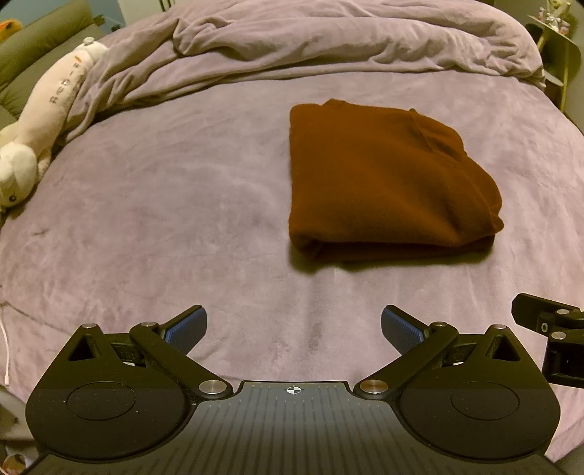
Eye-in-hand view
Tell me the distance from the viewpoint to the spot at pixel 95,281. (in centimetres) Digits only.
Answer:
27.8
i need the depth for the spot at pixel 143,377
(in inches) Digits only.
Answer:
2.4
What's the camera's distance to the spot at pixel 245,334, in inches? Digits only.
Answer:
9.2
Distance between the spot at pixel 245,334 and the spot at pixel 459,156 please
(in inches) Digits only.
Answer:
11.5
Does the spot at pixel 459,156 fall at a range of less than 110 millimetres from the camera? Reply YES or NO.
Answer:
NO
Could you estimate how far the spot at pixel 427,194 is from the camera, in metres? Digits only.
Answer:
0.236
